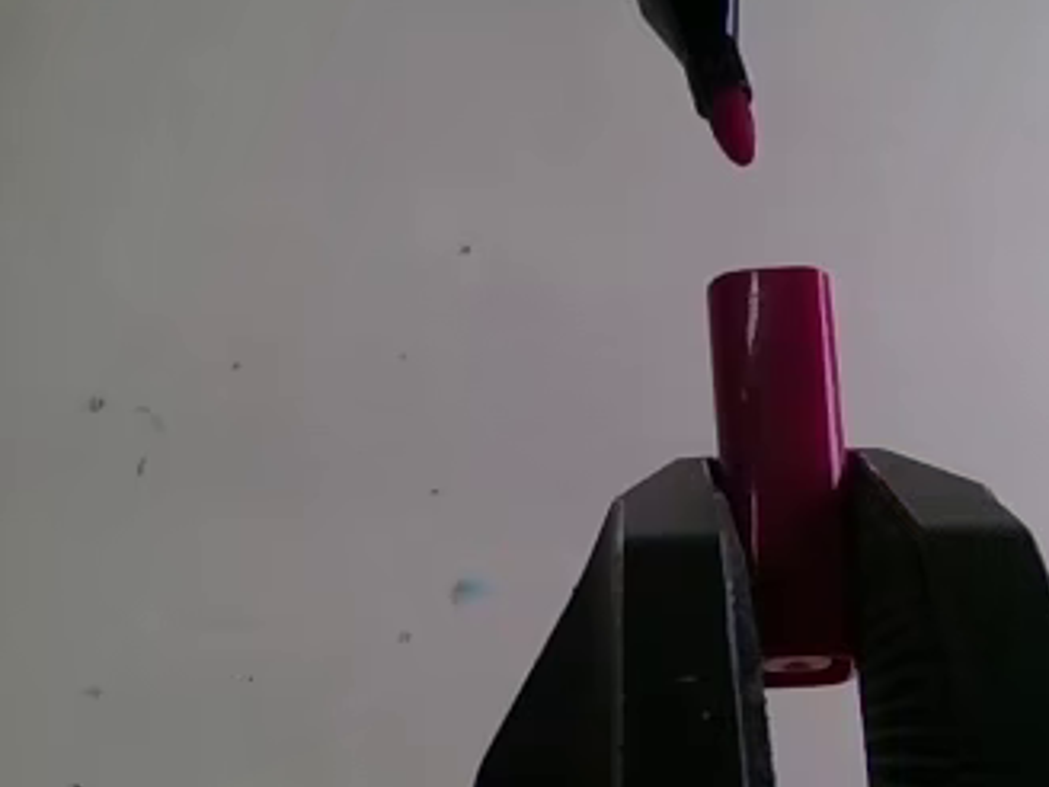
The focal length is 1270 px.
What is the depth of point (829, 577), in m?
0.094
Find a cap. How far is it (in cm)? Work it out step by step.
Location: (772, 443)
Edges: (765, 271), (806, 684)
Apparent span = √((806 − 765)² + (684 − 271)²) = 415 px
Physical span ≈ 3.3 cm
Depth = focal length × physical span / apparent span = 1270 × 3.3 / 415 = 10.1 cm
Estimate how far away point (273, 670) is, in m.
0.160
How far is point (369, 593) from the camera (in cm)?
16.8
